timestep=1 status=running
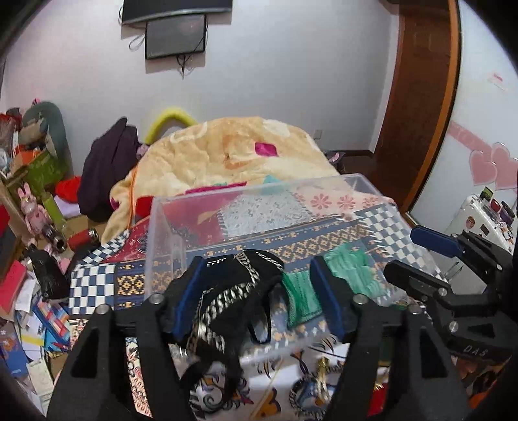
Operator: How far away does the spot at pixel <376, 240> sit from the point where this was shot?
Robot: 0.8ft
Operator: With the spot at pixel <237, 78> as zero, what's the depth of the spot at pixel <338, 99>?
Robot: 1.2ft
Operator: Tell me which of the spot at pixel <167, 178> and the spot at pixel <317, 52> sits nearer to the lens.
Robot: the spot at pixel <167, 178>
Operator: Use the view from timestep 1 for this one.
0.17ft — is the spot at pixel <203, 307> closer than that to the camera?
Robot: no
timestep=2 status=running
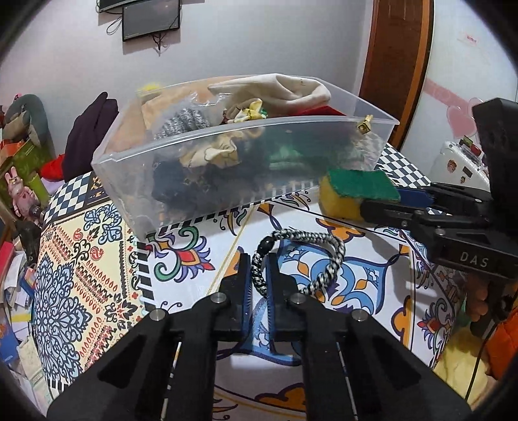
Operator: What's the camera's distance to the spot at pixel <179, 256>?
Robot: 0.4ft
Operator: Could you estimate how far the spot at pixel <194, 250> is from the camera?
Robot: 0.4ft
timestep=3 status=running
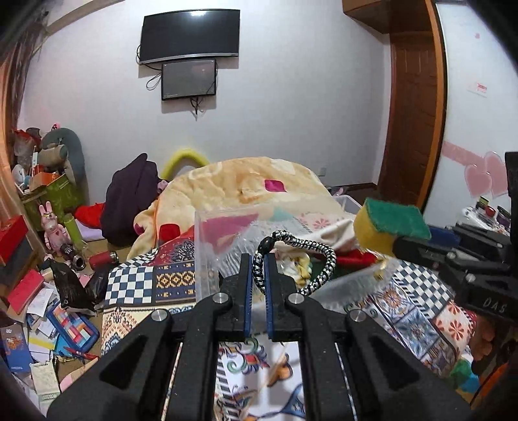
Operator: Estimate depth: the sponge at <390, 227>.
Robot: 0.4ft
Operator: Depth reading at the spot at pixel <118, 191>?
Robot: 2.3ft
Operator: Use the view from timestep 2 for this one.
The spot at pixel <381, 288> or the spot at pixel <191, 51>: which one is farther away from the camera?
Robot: the spot at pixel <191, 51>
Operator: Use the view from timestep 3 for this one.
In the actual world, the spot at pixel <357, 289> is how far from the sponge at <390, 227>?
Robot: 0.4ft
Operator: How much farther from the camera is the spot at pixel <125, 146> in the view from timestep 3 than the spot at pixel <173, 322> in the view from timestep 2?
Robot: 3.8ft
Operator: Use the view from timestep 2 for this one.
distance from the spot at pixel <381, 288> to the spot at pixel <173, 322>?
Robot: 0.4ft
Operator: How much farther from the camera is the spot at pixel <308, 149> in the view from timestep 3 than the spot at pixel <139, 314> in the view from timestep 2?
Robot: 5.4ft
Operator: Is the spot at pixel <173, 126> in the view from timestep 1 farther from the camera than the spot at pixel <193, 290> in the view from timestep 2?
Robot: yes
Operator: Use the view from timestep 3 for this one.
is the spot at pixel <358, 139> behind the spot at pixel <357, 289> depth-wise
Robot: yes
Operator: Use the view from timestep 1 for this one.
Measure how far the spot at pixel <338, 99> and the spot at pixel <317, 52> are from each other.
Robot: 1.7ft
